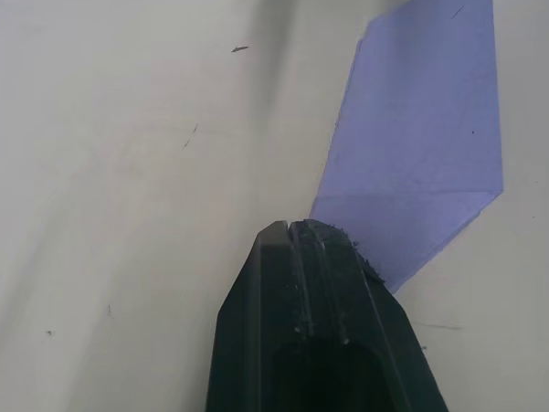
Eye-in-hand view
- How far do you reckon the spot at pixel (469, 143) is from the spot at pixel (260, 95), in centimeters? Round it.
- 7 centimeters
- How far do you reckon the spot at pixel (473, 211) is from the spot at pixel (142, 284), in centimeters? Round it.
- 9 centimeters
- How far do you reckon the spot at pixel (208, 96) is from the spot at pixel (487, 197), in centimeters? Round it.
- 9 centimeters
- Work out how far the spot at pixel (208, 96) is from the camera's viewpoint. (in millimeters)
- 129 millimeters
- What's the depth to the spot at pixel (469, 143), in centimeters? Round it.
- 10 centimeters
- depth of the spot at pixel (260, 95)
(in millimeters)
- 126 millimeters
